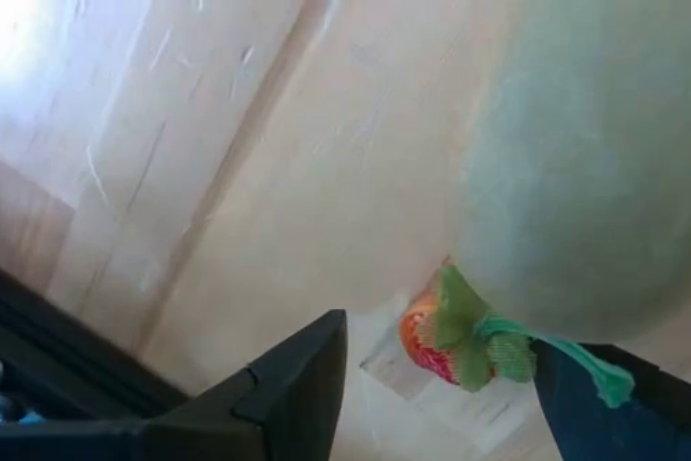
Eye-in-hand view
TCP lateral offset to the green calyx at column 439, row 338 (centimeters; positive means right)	-0.1
